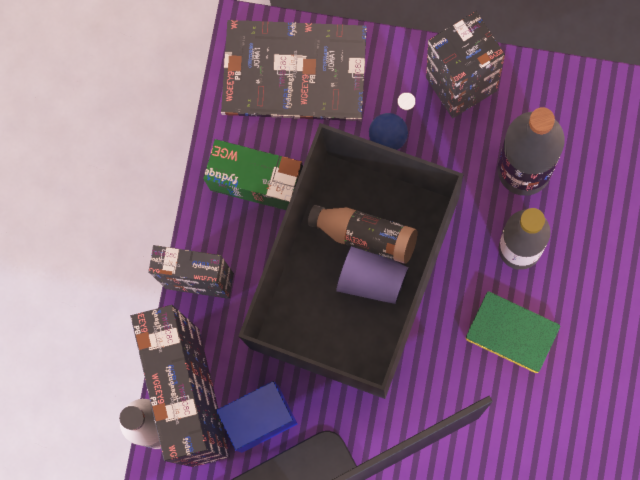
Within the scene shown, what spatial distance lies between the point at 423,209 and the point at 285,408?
0.35m

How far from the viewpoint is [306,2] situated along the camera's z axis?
9.842 feet

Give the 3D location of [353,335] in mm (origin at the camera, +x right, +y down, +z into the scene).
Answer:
(46, 132, 2309)

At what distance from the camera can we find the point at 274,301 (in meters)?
2.32

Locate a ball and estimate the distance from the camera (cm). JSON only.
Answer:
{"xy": [388, 130], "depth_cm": 230.1}

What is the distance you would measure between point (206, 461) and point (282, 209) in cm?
37.0

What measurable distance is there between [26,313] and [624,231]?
118.5cm

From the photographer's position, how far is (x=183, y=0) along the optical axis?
308.7 centimetres

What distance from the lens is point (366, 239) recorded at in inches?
87.60

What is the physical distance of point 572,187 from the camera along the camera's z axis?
7.647 feet

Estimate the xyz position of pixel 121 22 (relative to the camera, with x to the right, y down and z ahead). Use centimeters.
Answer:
(-36.7, -40.3, 308.6)

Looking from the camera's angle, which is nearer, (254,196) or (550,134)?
(550,134)

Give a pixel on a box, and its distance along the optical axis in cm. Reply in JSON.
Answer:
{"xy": [464, 64], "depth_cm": 216.5}

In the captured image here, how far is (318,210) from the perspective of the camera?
88.87 inches

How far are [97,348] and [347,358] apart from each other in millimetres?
814

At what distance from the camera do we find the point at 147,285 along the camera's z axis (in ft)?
9.86

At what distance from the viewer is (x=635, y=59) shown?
2978 millimetres

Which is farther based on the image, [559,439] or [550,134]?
[559,439]

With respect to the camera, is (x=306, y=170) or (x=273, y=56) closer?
(x=306, y=170)
